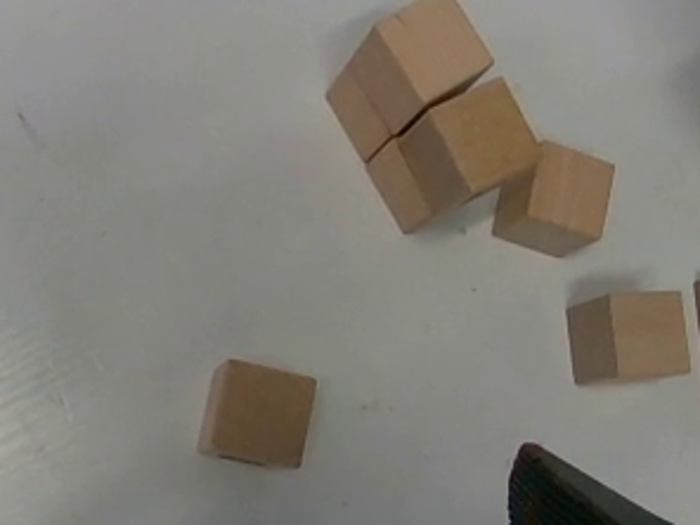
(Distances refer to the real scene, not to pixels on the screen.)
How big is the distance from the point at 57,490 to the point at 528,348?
17.9 centimetres

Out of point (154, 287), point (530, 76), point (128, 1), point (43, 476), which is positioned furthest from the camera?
point (530, 76)

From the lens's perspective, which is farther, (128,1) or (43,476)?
(128,1)

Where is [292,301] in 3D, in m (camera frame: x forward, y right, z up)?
(0.331, -0.021, -0.014)

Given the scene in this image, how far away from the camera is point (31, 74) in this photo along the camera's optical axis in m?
0.32

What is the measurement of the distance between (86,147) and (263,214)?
0.07 metres

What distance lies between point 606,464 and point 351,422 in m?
0.10

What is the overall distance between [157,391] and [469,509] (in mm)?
120

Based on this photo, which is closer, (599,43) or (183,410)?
(183,410)

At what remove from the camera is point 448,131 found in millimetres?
296

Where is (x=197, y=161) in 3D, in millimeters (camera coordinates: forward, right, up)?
(332, -55, 36)

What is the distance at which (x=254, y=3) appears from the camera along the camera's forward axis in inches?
13.88

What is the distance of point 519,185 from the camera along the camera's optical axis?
34.7 centimetres

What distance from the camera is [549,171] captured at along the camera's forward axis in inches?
13.35

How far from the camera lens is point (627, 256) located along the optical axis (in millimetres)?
376

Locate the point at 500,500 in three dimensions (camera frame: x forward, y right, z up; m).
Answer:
(0.338, 0.055, -0.087)

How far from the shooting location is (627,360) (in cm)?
33.2

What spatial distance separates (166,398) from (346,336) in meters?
0.07

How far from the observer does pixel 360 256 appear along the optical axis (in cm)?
34.3

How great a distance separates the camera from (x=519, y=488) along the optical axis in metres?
0.14

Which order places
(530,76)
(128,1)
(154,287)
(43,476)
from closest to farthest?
(43,476)
(154,287)
(128,1)
(530,76)

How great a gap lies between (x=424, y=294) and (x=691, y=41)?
167mm

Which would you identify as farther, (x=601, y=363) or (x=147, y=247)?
(x=601, y=363)
